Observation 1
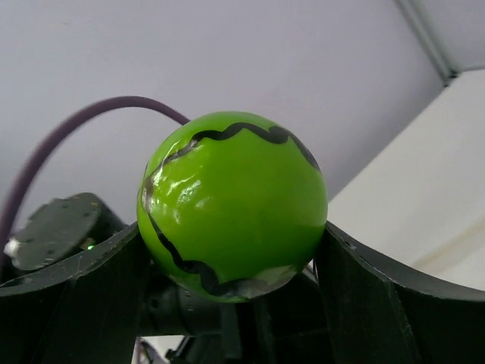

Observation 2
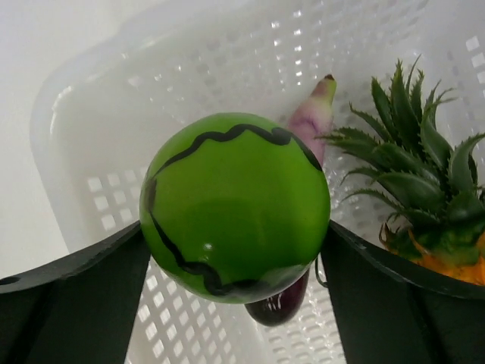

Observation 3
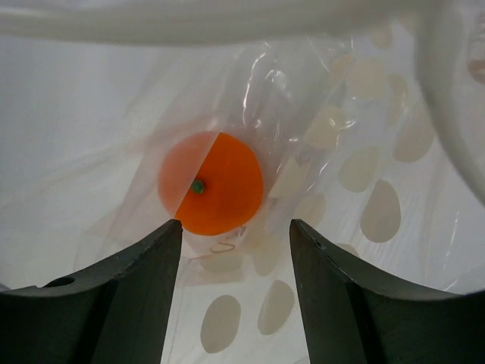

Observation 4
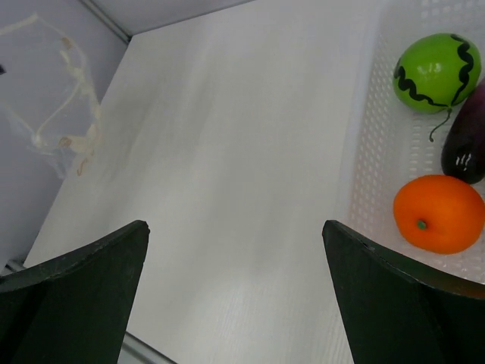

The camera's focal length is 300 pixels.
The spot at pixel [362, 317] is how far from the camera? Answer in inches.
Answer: 4
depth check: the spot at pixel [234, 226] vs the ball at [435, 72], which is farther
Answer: spot at pixel [234, 226]
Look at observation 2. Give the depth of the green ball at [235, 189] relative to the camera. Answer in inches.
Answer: 4
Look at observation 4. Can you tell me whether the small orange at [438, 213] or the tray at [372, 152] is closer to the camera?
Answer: small orange
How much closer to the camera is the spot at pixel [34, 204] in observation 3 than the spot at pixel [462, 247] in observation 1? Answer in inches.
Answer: 4
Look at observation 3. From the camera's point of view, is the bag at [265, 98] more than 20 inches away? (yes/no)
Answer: no
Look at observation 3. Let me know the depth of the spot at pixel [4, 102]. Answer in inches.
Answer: 11
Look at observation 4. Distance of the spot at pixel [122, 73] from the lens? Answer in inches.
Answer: 33
